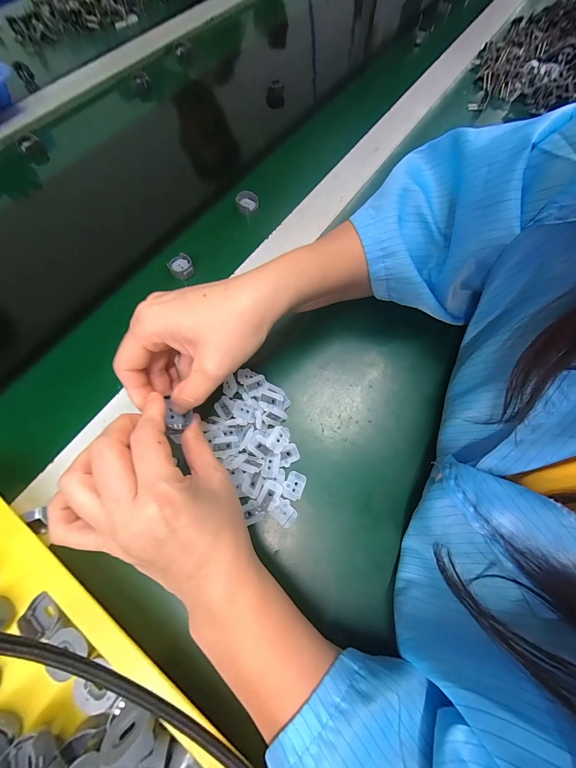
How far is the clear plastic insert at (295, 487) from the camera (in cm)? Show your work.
Endpoints: (298, 472), (288, 499)
Real size ≈ 2.4 cm
Apparent size = √((298 - 288)² + (499 - 472)²) = 29 px
Focal length ≈ 280 px
Distance from the camera = focal length × real size / apparent size = 280 × 2.4 / 29 = 23.2 cm
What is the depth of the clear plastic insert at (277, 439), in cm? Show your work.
Endpoints: (277, 426), (277, 453)
Real size ≈ 2.3 cm
Apparent size = 453 - 426 = 27 px
Distance from the camera = focal length × real size / apparent size = 280 × 2.3 / 27 = 23.9 cm
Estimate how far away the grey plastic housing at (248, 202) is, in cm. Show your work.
Endpoints: (247, 190), (247, 215)
Real size ≈ 3.3 cm
Apparent size = 215 - 190 = 25 px
Distance from the camera = focal length × real size / apparent size = 280 × 3.3 / 25 = 37.0 cm
